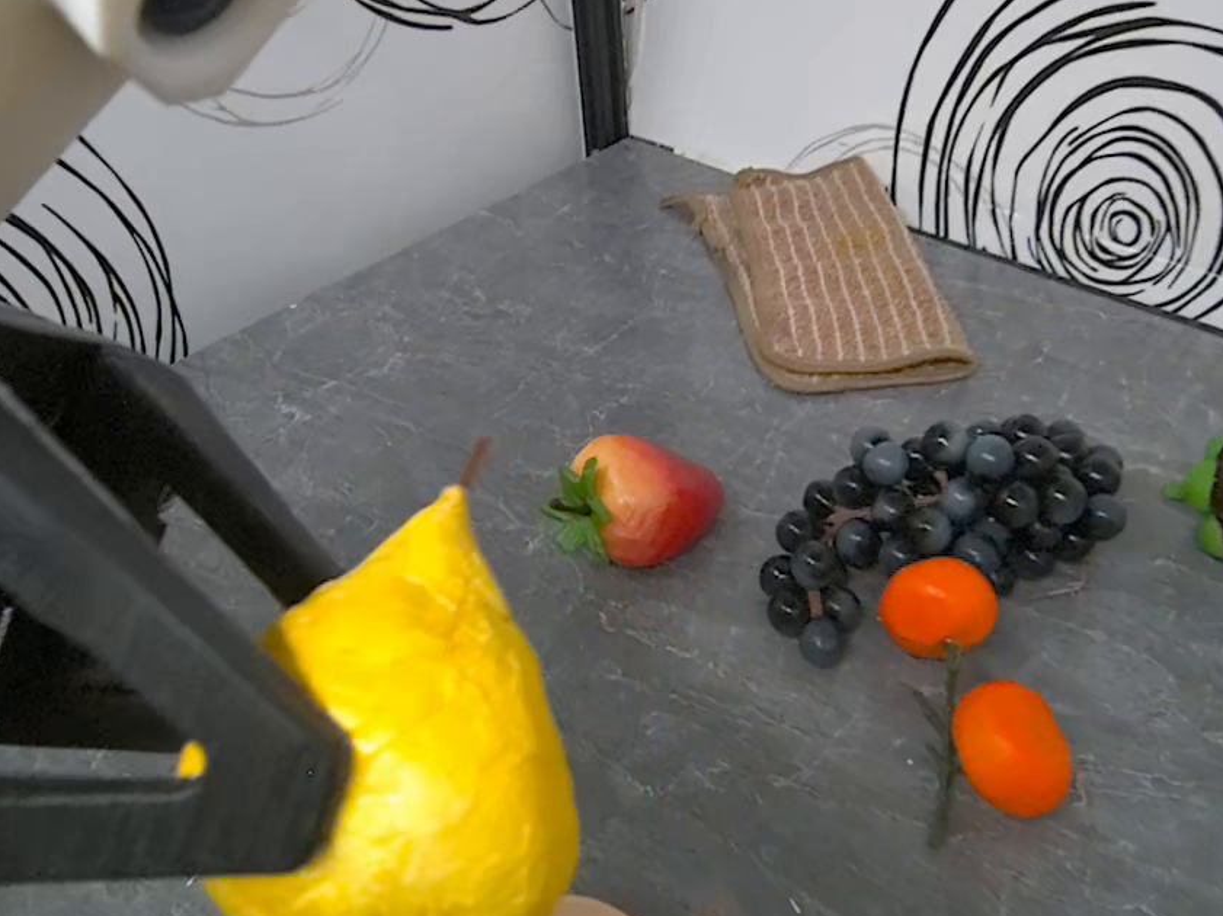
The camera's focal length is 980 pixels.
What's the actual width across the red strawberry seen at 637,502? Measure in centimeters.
6.5 cm
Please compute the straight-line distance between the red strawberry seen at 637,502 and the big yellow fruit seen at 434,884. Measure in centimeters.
31.2 cm
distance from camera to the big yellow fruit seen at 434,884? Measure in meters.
0.114 m
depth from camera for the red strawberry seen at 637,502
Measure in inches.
16.6 in
